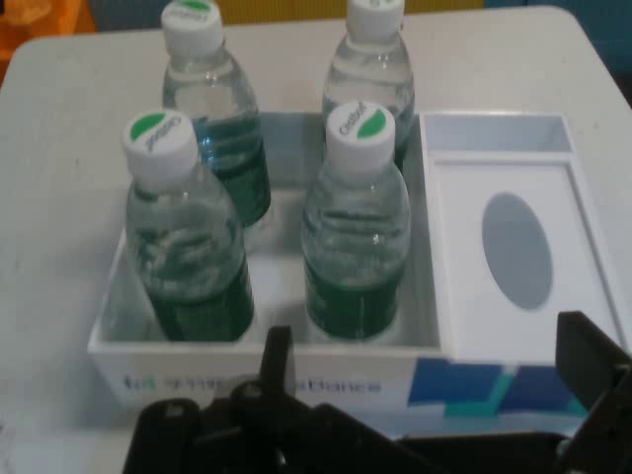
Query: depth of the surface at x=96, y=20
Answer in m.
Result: 0.882 meters
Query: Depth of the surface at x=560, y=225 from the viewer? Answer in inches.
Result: 15.0 inches
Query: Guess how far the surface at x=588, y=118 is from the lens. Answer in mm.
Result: 551 millimeters
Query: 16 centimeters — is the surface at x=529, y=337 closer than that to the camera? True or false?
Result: false
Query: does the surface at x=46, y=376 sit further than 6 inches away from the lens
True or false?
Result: true
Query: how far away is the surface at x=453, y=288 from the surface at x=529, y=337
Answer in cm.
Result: 4.9 centimeters
